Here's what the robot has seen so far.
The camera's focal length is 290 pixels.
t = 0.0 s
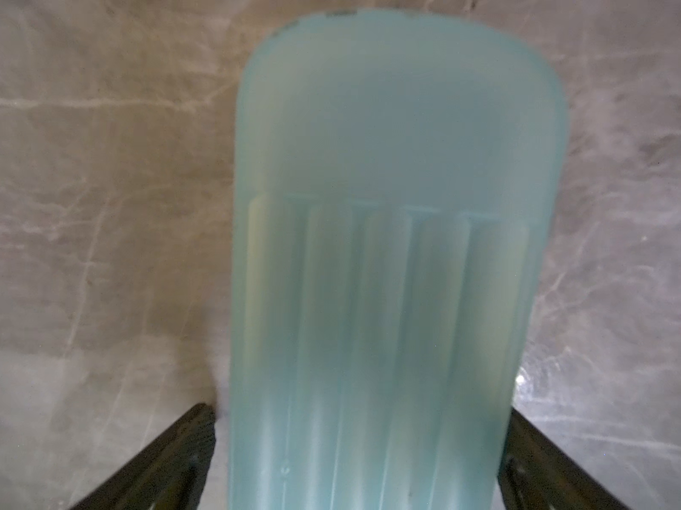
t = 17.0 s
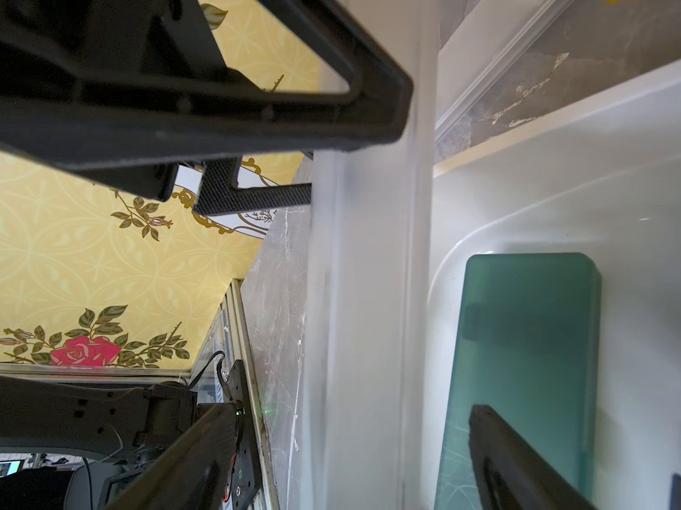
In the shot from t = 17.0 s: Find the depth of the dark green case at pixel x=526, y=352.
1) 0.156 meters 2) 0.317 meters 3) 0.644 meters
1) 0.156 meters
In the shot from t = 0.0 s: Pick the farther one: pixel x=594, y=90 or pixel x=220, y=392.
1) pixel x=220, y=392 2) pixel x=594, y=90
1) pixel x=220, y=392
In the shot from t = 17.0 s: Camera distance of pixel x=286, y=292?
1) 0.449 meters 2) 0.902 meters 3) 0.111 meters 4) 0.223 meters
1) 0.449 meters
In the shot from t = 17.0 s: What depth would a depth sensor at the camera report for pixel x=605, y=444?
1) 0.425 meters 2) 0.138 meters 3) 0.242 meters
2) 0.138 meters
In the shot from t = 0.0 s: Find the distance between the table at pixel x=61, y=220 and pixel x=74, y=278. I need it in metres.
0.017 meters.
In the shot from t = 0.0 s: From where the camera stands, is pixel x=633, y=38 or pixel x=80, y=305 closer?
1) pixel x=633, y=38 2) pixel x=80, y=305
1) pixel x=633, y=38
